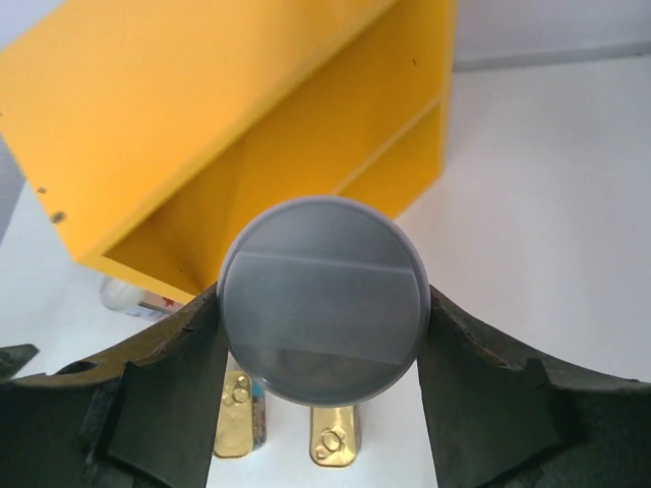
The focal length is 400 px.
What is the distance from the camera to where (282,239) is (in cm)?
11.7

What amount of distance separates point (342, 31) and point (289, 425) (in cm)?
46.0

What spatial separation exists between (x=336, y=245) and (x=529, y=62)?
67.6cm

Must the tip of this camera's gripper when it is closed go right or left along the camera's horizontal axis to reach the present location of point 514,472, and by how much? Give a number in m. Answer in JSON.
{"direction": "right", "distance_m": 0.035}

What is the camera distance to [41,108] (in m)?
0.306

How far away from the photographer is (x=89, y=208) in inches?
10.19

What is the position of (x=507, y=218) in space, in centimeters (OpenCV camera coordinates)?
(24.8, -3.6, 55.0)

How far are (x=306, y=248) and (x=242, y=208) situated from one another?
1.051 feet

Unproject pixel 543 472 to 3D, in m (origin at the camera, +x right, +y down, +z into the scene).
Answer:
(0.034, 0.036, 0.063)

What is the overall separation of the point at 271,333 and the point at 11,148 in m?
0.301

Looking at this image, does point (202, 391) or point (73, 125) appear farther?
point (73, 125)

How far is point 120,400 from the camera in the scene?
0.208 ft

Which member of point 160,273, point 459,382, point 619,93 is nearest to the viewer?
point 459,382

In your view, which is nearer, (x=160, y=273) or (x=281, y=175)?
(x=160, y=273)

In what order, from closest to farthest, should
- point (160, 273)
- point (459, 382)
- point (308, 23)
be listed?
1. point (459, 382)
2. point (308, 23)
3. point (160, 273)

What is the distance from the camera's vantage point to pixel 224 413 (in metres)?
0.492

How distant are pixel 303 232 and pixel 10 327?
780mm

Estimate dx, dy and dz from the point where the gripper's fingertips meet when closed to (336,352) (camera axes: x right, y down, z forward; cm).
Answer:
(0.4, 1.5, -3.2)

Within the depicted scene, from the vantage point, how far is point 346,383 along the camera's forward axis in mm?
118

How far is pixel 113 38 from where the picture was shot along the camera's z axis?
0.317 meters

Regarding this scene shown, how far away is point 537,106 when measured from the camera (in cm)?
60.1

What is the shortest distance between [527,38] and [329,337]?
680mm

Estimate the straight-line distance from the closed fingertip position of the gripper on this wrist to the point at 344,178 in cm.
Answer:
27.3

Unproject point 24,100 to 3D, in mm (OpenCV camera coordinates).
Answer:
(-243, -115, 314)

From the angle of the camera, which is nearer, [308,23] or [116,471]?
[116,471]

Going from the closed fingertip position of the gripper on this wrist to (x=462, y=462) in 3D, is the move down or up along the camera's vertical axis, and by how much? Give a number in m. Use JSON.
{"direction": "down", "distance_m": 0.034}

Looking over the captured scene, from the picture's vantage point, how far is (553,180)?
0.555 m
